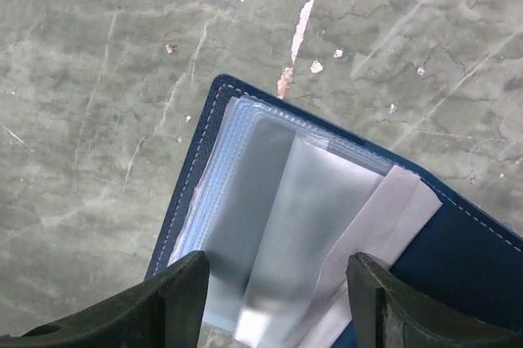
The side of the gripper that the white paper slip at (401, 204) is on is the right.
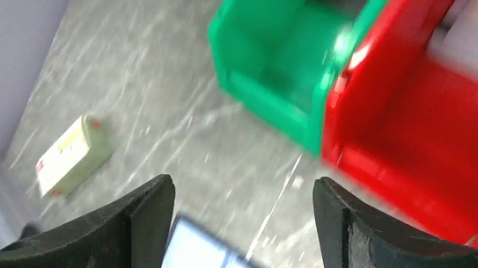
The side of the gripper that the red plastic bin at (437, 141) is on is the right.
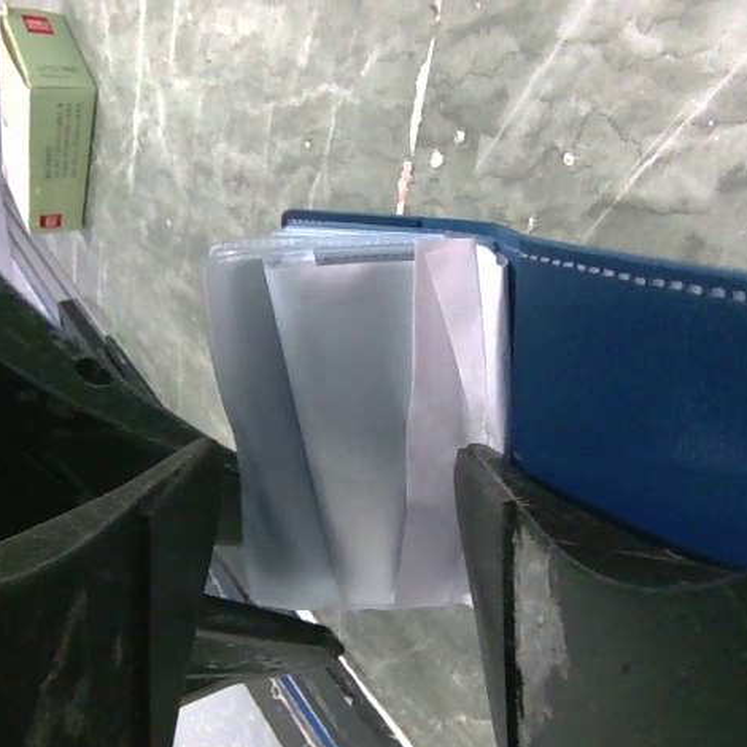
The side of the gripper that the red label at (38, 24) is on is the left.
